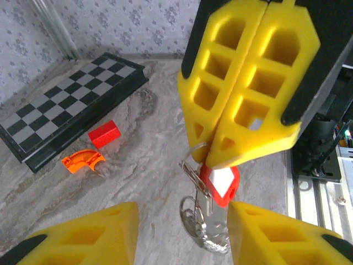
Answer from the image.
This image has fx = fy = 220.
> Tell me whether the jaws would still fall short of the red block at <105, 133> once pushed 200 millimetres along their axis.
Yes
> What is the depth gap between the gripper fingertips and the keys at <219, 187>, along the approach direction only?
17 millimetres.
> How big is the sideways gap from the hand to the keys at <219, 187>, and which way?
Best guess: 19 millimetres right.
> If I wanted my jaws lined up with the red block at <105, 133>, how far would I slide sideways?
Approximately 161 millimetres left.
